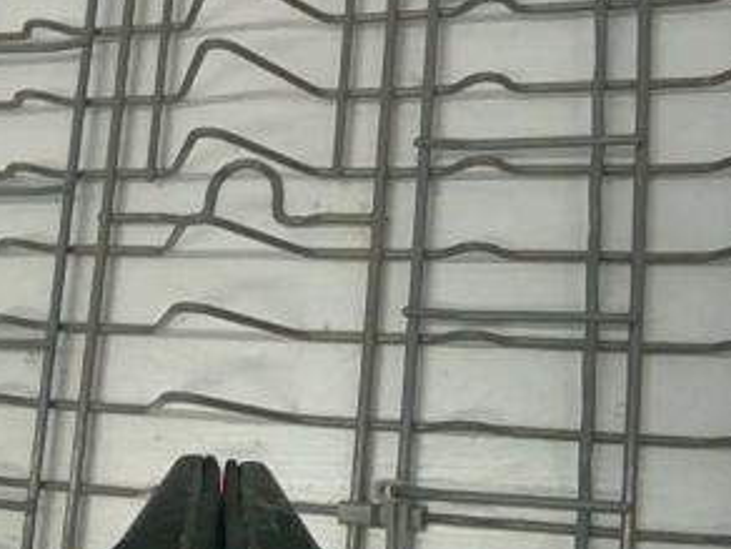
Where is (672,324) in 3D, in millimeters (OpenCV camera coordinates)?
(94, 16, 350)

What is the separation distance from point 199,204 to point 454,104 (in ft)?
0.317

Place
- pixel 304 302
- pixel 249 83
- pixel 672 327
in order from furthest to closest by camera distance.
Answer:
pixel 249 83
pixel 304 302
pixel 672 327

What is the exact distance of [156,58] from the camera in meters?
0.412

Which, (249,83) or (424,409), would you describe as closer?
(424,409)

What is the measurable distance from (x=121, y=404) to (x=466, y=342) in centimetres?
12.3

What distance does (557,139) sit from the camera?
0.366m

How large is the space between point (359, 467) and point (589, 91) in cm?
14.6

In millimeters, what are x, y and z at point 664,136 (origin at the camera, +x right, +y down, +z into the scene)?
(95, -44, 366)

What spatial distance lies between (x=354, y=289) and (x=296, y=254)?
2.3 cm

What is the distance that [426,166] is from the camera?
0.374 meters

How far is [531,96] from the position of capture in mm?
379

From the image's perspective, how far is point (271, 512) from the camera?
0.117 m

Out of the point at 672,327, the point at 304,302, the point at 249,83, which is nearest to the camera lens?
the point at 672,327

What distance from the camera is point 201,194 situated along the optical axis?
0.395 meters

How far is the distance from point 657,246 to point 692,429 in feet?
0.192

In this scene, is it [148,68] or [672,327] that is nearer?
[672,327]

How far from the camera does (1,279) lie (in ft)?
1.315

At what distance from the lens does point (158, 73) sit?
405 millimetres

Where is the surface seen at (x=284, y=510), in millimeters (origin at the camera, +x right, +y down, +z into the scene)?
(-9, 26, 119)

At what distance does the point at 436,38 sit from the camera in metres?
0.390

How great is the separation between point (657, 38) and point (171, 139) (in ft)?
0.562
